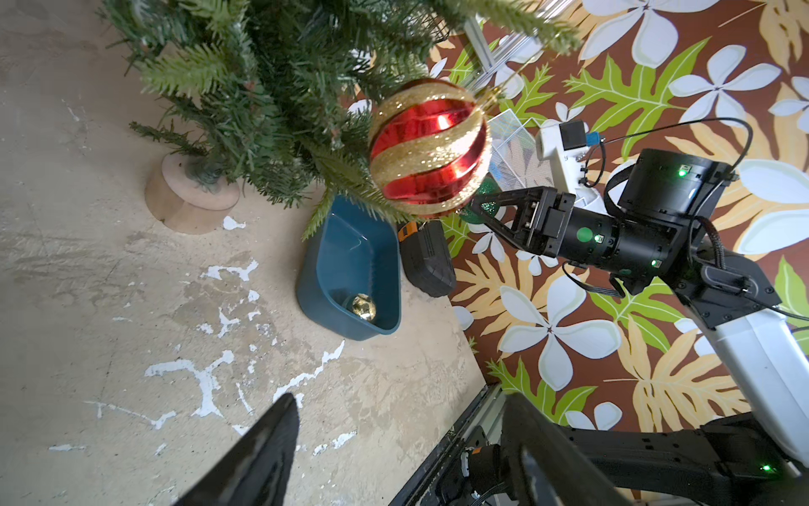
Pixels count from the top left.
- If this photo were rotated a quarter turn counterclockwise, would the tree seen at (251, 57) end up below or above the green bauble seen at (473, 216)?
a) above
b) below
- b) below
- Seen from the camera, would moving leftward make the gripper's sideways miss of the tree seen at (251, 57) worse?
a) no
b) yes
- a) no
